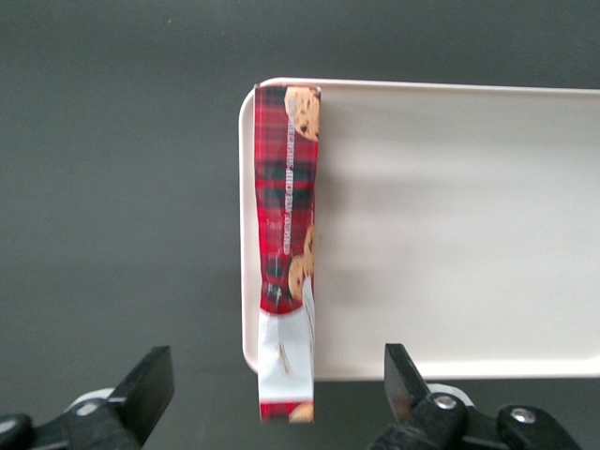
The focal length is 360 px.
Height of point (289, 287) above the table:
7.9 centimetres.
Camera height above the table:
31.8 centimetres.
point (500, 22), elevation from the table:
0.0 centimetres.
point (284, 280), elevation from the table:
8.0 centimetres.
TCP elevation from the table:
16.8 centimetres.
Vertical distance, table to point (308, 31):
0.0 centimetres.
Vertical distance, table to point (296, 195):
7.5 centimetres.
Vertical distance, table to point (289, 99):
7.4 centimetres.
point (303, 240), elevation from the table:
7.3 centimetres.
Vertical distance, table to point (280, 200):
7.7 centimetres.
